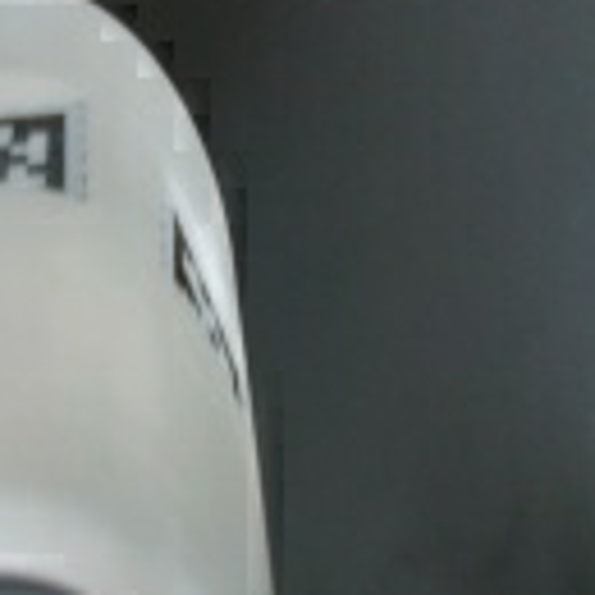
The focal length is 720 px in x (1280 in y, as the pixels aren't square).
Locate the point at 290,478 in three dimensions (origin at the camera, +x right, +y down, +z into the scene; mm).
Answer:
(-2, 33, 231)

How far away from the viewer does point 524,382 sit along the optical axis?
242 millimetres

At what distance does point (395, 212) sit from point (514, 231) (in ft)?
0.125

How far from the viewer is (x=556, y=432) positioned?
9.74 inches

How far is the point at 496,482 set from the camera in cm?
24.6

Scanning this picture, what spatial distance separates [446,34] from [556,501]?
9.8 cm

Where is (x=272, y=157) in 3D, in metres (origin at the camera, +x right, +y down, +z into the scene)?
(-0.007, -0.023, 0.214)

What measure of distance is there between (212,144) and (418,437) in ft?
0.282

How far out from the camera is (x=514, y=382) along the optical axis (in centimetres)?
24.1

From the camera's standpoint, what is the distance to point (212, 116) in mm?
208

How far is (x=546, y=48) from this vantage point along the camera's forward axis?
227 mm

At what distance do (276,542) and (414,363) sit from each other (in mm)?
54

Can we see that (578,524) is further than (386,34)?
Yes

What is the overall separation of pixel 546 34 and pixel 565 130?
1.8 centimetres

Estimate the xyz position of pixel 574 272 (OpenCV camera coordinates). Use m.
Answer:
(0.086, -0.004, 0.240)

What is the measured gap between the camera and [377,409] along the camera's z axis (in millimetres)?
234

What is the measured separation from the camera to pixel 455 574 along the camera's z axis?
249 mm

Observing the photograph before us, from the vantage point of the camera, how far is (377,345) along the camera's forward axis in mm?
230

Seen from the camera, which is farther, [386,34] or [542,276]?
[542,276]
